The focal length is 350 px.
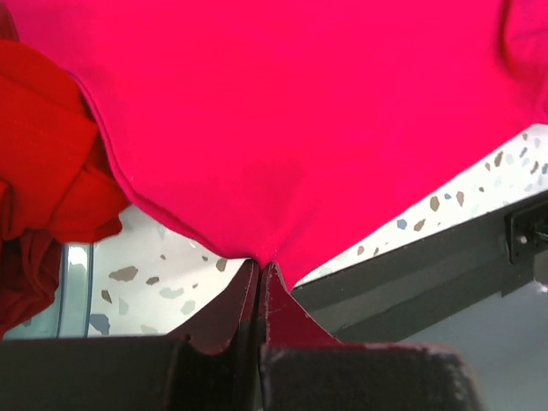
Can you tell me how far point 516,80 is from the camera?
355mm

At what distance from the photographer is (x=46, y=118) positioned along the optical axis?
6.27 inches

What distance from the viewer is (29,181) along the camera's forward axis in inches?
6.38

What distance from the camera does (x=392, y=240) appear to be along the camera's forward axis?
0.369m

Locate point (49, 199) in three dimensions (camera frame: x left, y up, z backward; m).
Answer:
(0.109, 0.003, -0.167)

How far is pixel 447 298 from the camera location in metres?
0.412

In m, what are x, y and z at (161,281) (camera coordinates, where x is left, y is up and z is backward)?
(0.093, -0.063, -0.285)

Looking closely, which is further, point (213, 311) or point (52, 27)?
point (52, 27)

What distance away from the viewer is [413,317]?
1.297ft

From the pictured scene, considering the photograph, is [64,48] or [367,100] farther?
[367,100]

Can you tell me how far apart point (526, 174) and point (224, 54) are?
1.363 ft

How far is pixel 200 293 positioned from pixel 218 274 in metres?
0.022

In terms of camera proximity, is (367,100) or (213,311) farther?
(367,100)

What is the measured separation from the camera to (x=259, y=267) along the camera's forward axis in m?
0.129

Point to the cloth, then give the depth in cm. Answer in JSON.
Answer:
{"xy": [300, 109], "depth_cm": 27.2}

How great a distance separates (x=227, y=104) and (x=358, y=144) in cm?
11.4

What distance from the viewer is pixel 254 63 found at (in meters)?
0.255

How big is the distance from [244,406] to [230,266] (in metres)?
0.237
